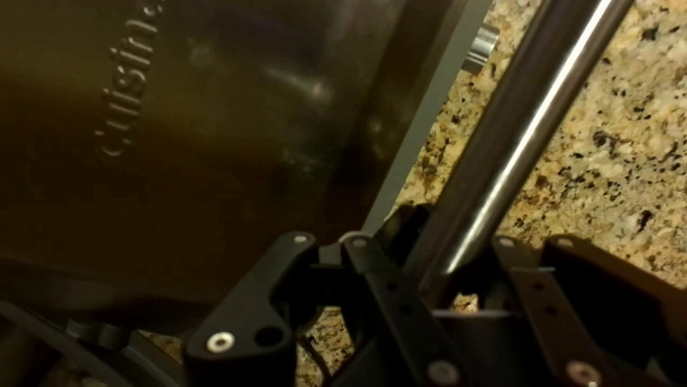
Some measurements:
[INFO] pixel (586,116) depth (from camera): 0.313 meters.
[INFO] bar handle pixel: (510,145)
